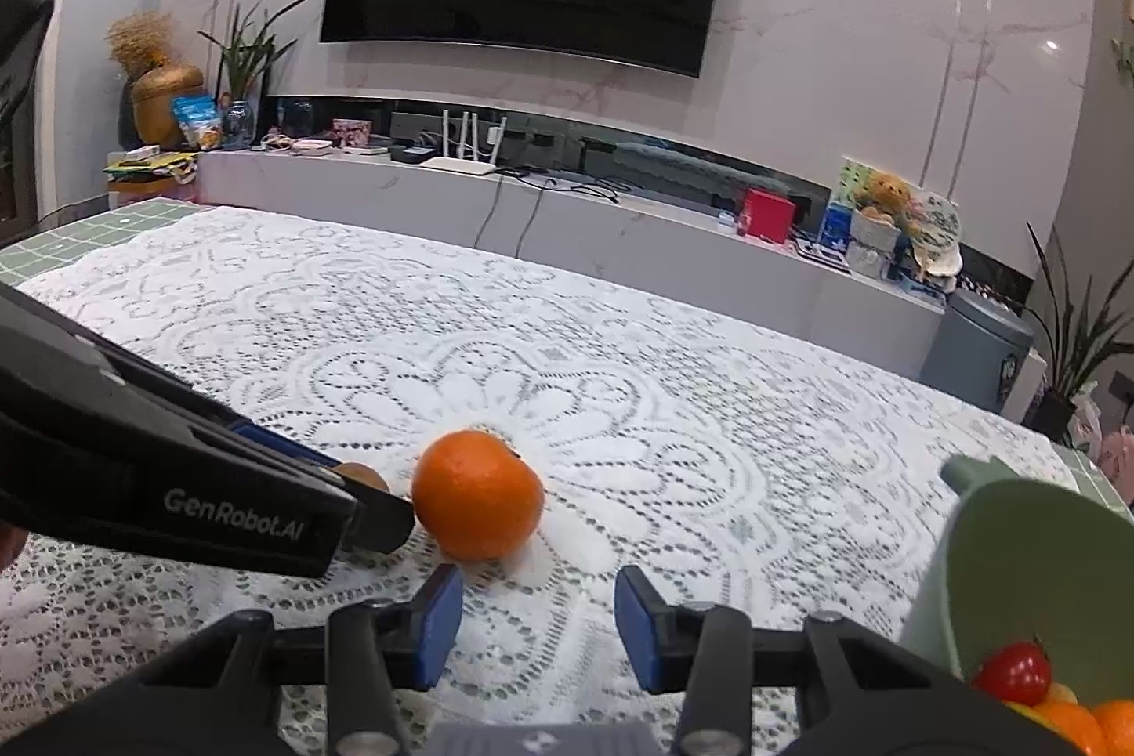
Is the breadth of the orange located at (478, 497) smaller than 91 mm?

Yes.

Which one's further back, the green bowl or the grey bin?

The grey bin.

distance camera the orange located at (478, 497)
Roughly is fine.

180 mm.

